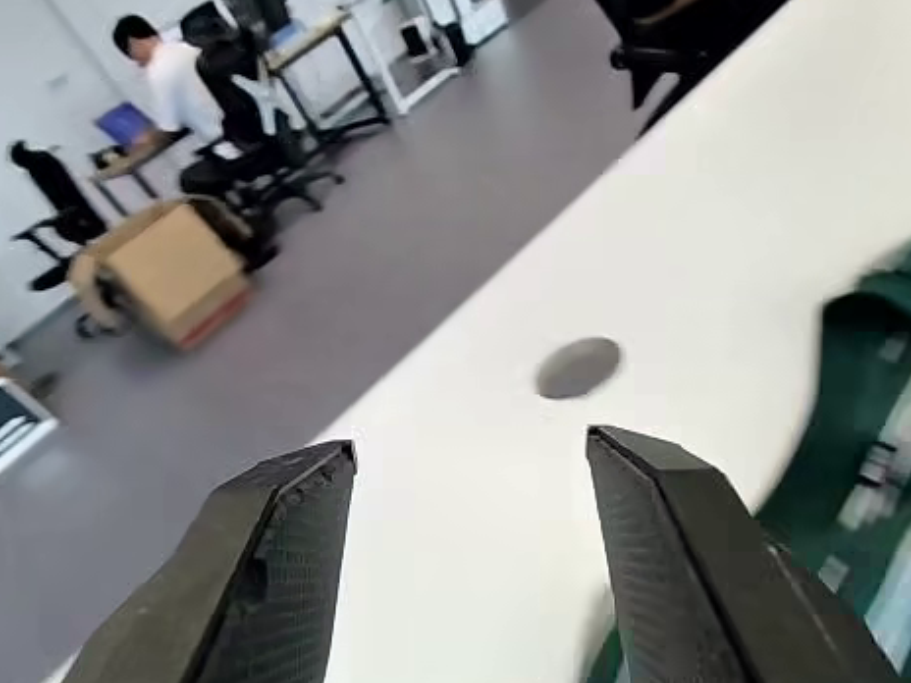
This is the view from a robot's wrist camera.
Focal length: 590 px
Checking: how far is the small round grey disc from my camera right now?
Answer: 0.395 m
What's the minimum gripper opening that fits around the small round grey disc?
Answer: 0.059 m
